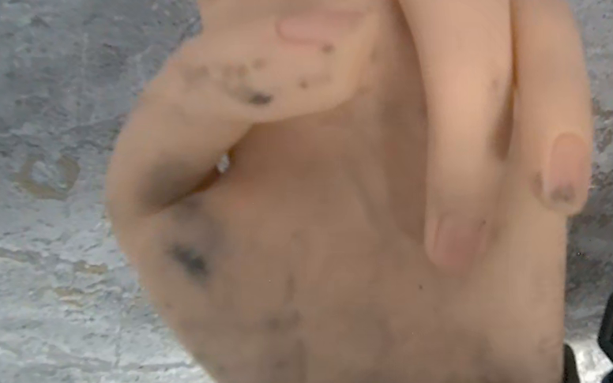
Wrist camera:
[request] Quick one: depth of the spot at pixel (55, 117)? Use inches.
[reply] 6.1 inches.
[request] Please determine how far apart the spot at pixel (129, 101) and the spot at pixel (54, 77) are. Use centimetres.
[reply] 1.8 centimetres.
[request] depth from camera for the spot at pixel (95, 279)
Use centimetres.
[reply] 15.8 centimetres.
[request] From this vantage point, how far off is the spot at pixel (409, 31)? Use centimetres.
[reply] 10.0 centimetres.
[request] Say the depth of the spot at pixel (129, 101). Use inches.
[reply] 6.0 inches.
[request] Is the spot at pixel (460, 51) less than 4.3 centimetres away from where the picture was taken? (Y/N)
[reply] N.
